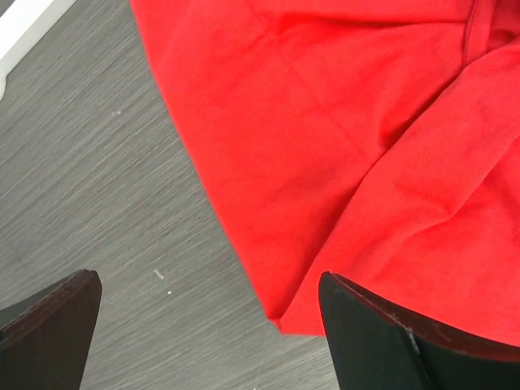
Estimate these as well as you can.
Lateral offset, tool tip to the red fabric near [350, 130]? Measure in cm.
9.4 right
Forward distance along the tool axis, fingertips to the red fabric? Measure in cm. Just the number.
13.5
